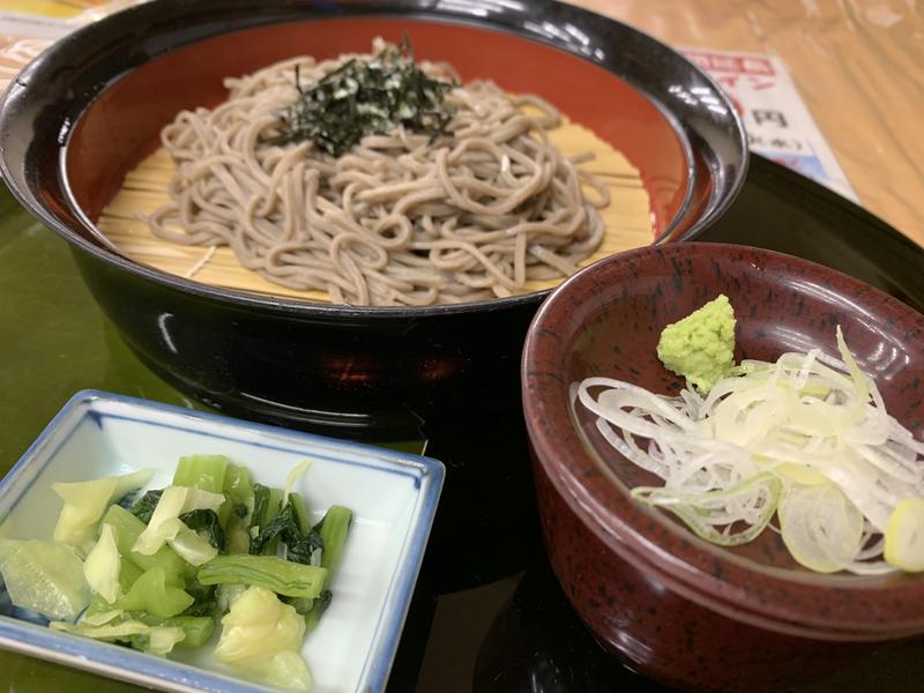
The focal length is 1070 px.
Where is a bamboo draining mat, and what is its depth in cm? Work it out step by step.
Position in the image: (236, 275)
Opposite edges: (106, 233), (647, 196)
Apparent size = sqrt((647 - 106)^2 + (233 - 196)^2) = 542 px
Physical size ≈ 18.1 cm
Depth = focal length * physical size / apparent size = 1070 * 18.1 / 542 = 35.7 cm
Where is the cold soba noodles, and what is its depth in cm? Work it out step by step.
Position in the image: (381, 181)
Opposite edges: (170, 154), (603, 206)
Apparent size = sqrt((603 - 170)^2 + (206 - 154)^2) = 436 px
Physical size ≈ 14.1 cm
Depth = focal length * physical size / apparent size = 1070 * 14.1 / 436 = 34.6 cm
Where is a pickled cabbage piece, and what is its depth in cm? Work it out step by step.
Position in the image: (128, 634)
Opposite edges: (49, 624), (181, 640)
Apparent size = sqrt((181 - 49)^2 + (640 - 624)^2) = 133 px
Physical size ≈ 2.9 cm
Depth = focal length * physical size / apparent size = 1070 * 2.9 / 133 = 23.3 cm
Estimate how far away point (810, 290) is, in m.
0.259
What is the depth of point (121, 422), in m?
0.271
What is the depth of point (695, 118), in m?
0.363
